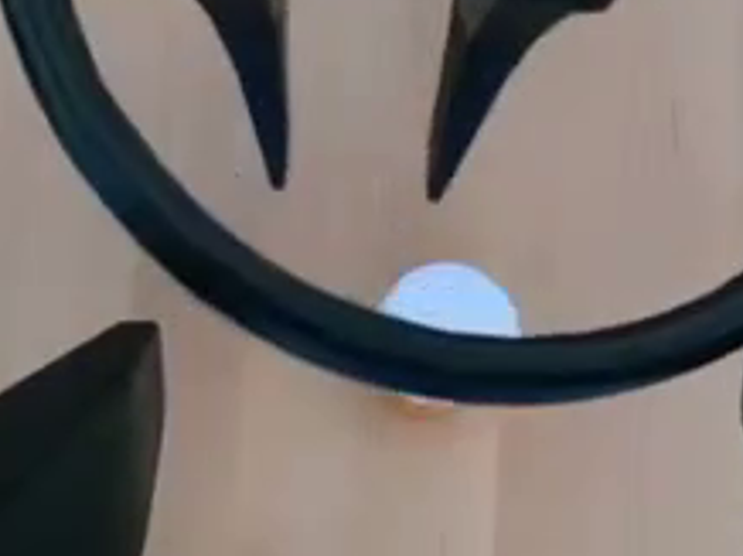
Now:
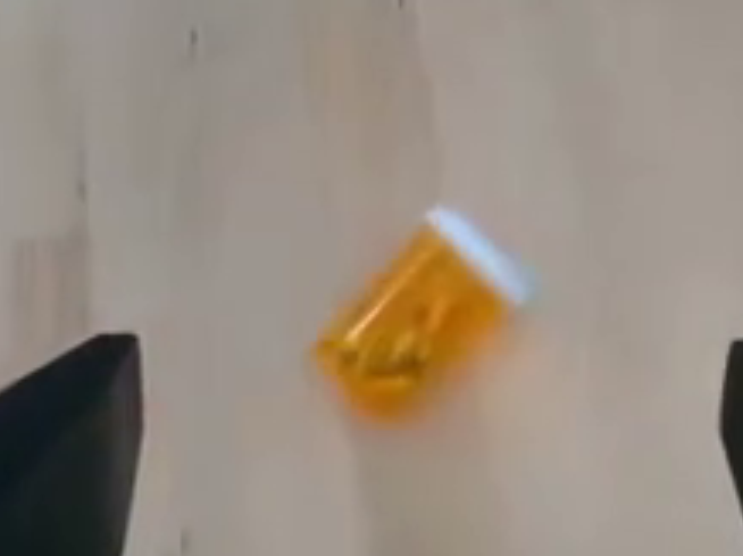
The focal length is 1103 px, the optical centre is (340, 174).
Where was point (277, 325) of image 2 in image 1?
[79, 244]
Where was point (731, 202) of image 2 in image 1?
[522, 249]
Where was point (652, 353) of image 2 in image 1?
hidden
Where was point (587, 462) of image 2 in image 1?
[329, 444]
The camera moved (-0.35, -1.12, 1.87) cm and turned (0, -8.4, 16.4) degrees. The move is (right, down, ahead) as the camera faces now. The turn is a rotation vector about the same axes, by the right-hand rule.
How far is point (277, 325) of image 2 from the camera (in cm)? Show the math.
Same point in image 1: (79, 244)
Lens distortion: small
Without the rotation = (79, 244) rotated by (0, 8.4, -16.4) degrees = (273, 289)
Parallax in y = 289 − 325 = -36 px
Pixels from centre = 289 − 174 = 115 px
Depth = (focal length × move down − pixels from centre × move ahead) ÷ parallax = (1103 × (-1.12) − 115 × 1.87) ÷ (-36) = (-1235.36 − 215.05) ÷ (-36) = -1450.41 ÷ (-36) = 40.3 cm
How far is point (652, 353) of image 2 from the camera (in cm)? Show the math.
Same point in image 1: hidden, so can't triangulate
Estimated depth ≈ 38.4 cm
